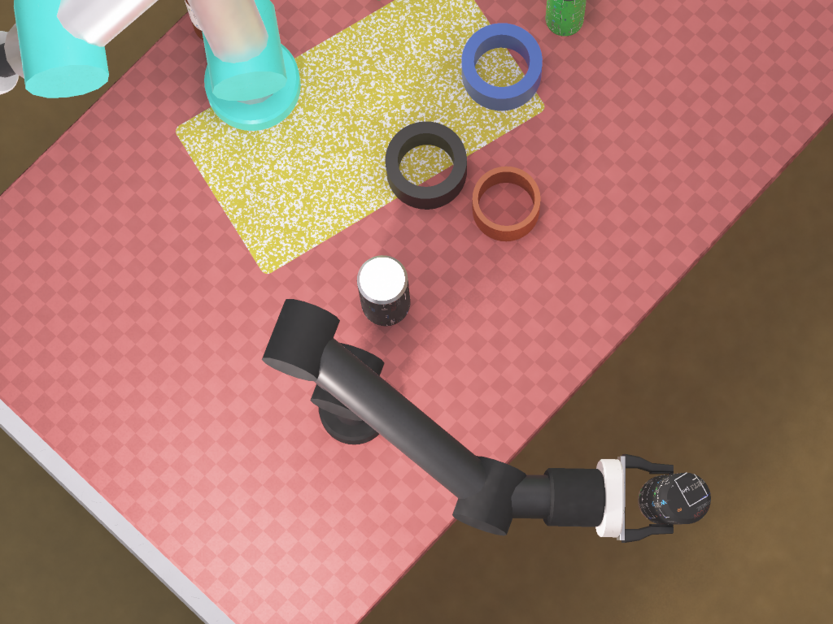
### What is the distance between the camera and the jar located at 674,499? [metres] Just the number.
2.66

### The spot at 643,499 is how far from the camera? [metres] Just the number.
2.75

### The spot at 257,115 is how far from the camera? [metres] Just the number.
3.00

